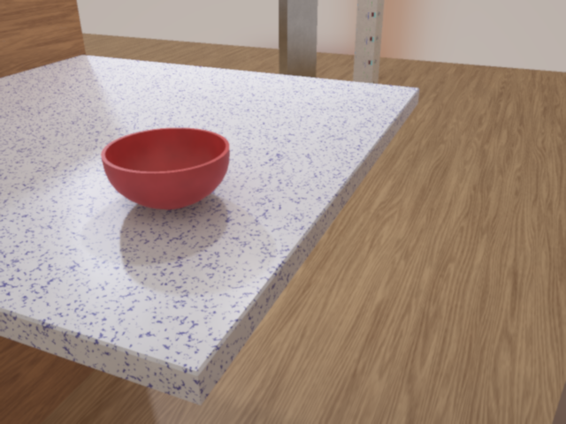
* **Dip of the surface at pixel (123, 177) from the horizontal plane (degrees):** 87
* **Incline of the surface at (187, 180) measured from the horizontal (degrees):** 85
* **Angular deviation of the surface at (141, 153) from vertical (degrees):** 18
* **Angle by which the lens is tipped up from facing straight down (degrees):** 62
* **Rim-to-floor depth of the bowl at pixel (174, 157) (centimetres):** 5
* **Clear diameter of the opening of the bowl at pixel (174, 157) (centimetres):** 12
